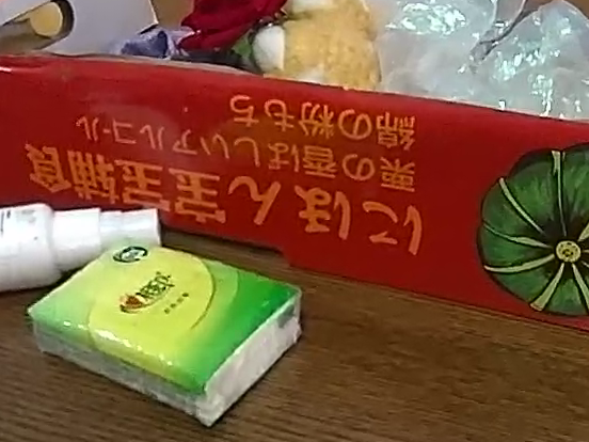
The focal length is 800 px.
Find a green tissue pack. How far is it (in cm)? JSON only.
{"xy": [186, 329], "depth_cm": 21.7}
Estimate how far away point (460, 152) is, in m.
0.21
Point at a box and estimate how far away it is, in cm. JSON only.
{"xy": [411, 194], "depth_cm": 23.0}
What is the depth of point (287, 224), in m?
0.26
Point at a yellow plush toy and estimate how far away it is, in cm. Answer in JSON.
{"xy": [328, 35], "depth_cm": 31.7}
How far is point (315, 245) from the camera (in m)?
0.26
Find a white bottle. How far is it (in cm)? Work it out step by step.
Pixel: (14, 247)
Endpoints: (14, 207), (26, 288)
Apparent size = √((26 − 14)² + (288 − 207)²) = 82 px
Real size ≈ 2.8 cm
Depth = focal length × real size ÷ apparent size = 800 × 2.8 ÷ 82 = 27.3 cm
